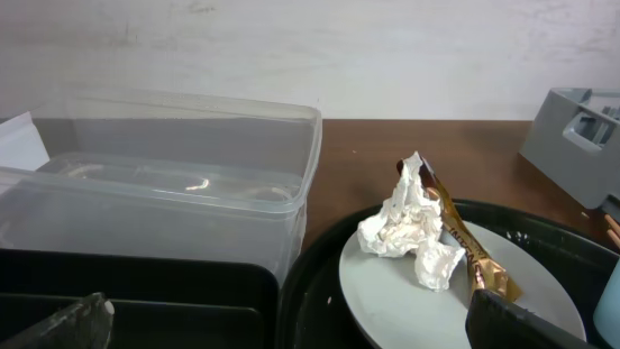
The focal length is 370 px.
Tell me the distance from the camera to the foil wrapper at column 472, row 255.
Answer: 0.313 m.
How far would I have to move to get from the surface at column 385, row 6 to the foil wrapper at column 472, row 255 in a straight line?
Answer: 0.409 m.
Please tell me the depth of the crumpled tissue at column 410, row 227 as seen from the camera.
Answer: 0.328 m.
